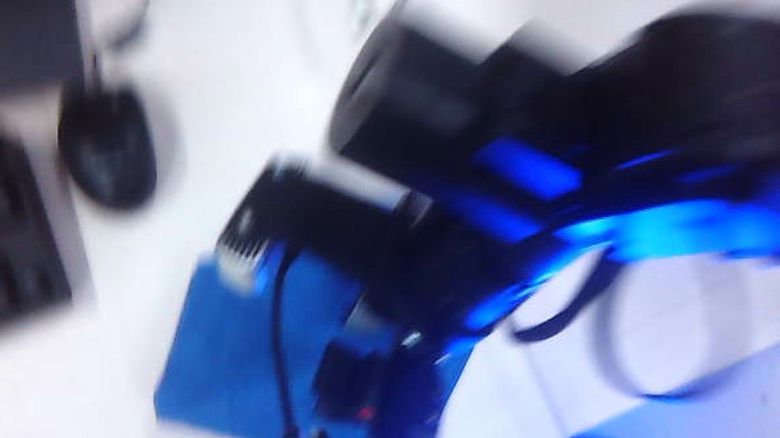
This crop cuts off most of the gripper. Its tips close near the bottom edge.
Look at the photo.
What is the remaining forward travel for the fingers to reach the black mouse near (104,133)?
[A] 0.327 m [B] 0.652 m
[A]
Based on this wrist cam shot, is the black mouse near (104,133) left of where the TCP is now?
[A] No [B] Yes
[B]
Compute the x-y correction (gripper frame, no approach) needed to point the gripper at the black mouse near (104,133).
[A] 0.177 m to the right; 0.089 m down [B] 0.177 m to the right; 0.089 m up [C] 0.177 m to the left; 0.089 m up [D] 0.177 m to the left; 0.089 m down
[D]
